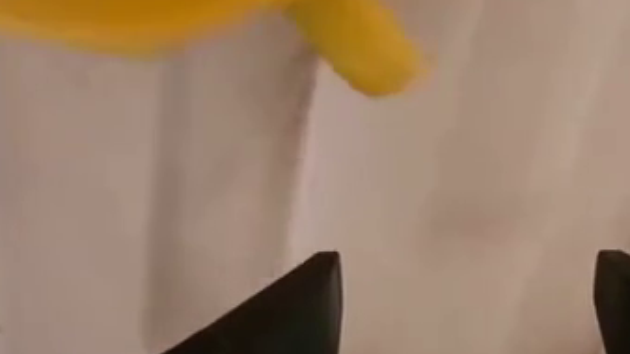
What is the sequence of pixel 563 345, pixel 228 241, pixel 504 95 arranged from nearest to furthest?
pixel 504 95 → pixel 228 241 → pixel 563 345

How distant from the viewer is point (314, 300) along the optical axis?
84 millimetres

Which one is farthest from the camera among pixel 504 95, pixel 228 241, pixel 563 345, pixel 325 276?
pixel 563 345

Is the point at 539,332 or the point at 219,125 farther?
the point at 539,332

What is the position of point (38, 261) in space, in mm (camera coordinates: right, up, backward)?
(-87, -27, -210)

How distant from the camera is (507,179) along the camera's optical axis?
0.20 meters

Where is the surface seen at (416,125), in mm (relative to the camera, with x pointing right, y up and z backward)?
(33, 16, -191)

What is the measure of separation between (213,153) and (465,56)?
83 mm

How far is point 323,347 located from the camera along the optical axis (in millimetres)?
90

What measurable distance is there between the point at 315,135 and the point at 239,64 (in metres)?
0.03

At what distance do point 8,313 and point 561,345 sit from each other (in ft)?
0.66

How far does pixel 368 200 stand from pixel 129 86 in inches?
3.16

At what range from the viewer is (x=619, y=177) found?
200 millimetres

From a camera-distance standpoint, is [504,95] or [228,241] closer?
[504,95]

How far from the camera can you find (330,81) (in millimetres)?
184

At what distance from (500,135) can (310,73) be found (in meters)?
0.07

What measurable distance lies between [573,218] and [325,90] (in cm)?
10.2

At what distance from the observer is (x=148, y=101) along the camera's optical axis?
0.19 metres

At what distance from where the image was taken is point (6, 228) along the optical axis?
0.20 meters

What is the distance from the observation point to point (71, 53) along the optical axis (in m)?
0.18

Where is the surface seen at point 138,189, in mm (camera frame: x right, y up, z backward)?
(-53, -4, -199)

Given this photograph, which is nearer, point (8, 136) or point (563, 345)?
point (8, 136)

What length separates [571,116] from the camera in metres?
0.19
